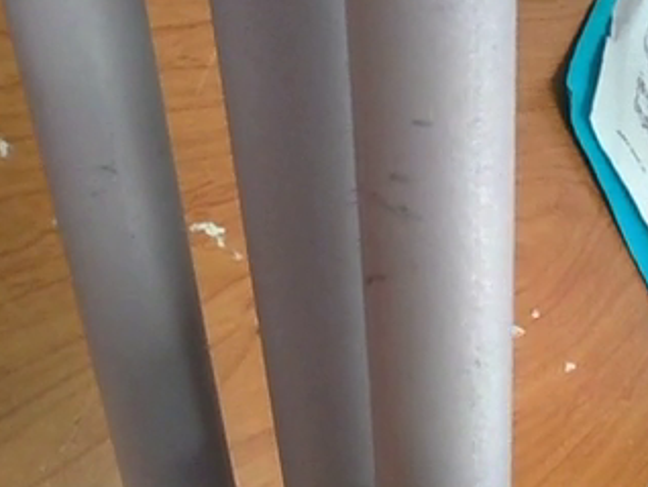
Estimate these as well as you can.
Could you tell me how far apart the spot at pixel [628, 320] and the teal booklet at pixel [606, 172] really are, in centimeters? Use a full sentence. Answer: The actual distance between the spot at pixel [628, 320] and the teal booklet at pixel [606, 172] is close to 6.9 centimeters.
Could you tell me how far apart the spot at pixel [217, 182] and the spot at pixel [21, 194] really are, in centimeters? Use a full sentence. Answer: The actual distance between the spot at pixel [217, 182] and the spot at pixel [21, 194] is close to 4.7 centimeters.
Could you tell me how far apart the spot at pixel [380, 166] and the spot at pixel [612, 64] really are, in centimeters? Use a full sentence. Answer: The actual distance between the spot at pixel [380, 166] and the spot at pixel [612, 64] is close to 31.7 centimeters.
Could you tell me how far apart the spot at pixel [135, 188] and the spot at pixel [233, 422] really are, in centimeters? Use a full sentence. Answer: The actual distance between the spot at pixel [135, 188] and the spot at pixel [233, 422] is close to 11.3 centimeters.
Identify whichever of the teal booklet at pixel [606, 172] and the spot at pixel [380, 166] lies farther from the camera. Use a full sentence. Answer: Of the teal booklet at pixel [606, 172] and the spot at pixel [380, 166], the one sitting further away is the teal booklet at pixel [606, 172].
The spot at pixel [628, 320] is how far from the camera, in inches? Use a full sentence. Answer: The camera sees the spot at pixel [628, 320] at a depth of 13.6 inches.
